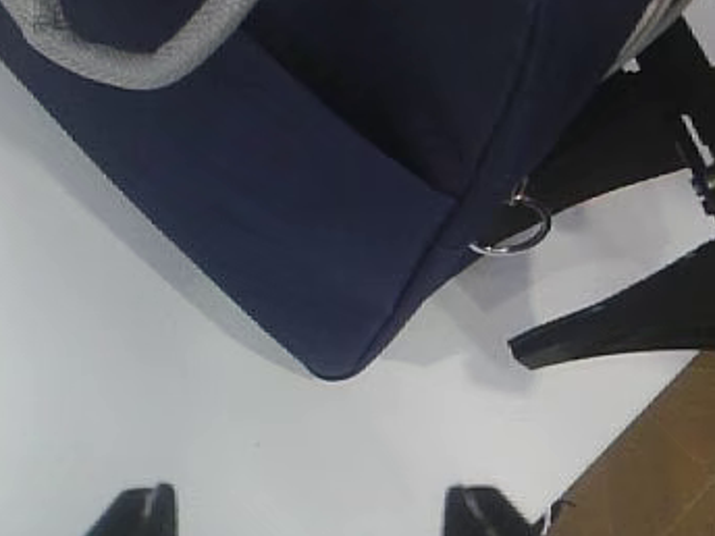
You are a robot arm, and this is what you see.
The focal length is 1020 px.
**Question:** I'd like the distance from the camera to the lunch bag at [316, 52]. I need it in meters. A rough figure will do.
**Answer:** Somewhere near 0.26 meters.

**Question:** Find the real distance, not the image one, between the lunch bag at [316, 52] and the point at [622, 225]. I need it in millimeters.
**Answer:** roughly 209 millimeters

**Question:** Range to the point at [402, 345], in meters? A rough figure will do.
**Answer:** It's roughly 0.38 meters from the lens.

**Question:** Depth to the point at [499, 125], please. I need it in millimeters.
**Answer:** 243 millimeters.

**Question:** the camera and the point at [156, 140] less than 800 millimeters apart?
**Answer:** yes

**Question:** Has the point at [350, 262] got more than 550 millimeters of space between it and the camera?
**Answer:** no

